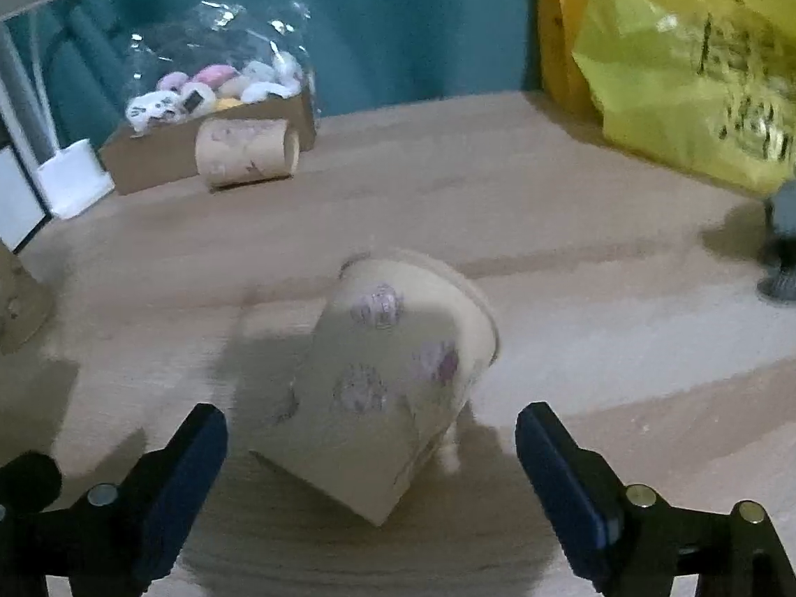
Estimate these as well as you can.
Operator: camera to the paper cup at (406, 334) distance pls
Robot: 137mm
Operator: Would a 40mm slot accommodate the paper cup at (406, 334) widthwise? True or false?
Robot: false
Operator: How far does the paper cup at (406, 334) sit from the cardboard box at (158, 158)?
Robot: 415mm
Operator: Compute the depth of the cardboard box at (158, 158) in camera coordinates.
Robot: 425mm
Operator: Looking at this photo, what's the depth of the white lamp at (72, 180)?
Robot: 458mm
